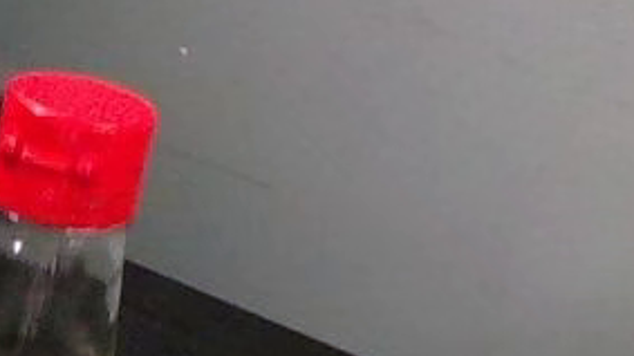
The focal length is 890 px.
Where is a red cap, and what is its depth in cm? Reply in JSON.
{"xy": [77, 135], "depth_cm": 16.1}
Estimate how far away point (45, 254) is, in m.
0.174
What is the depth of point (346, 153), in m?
0.750
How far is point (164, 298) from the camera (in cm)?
44.4
